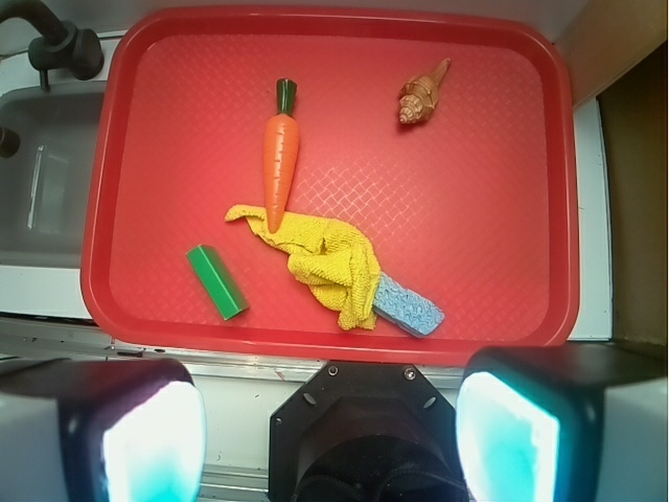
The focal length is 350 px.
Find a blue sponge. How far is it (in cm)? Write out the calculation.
Pixel: (408, 305)
Endpoints: (395, 324), (415, 292)
Apparent span = √((415 - 395)² + (324 - 292)²) = 38 px
True span ≈ 2.9 cm
Depth = focal length · true span / apparent span = 350 · 2.9 / 38 = 26.7 cm
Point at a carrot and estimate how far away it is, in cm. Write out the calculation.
Pixel: (280, 157)
Endpoints: (281, 78), (281, 221)
Apparent span = 221 - 78 = 143 px
True span ≈ 11.8 cm
Depth = focal length · true span / apparent span = 350 · 11.8 / 143 = 28.9 cm
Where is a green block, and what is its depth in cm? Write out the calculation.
Pixel: (217, 279)
Endpoints: (197, 247), (237, 314)
Apparent span = √((237 - 197)² + (314 - 247)²) = 78 px
True span ≈ 6.0 cm
Depth = focal length · true span / apparent span = 350 · 6.0 / 78 = 26.9 cm
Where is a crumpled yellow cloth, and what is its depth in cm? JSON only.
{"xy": [323, 260], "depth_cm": 24.7}
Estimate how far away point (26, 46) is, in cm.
31.3
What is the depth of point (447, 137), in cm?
29.3
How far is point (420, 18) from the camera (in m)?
0.291
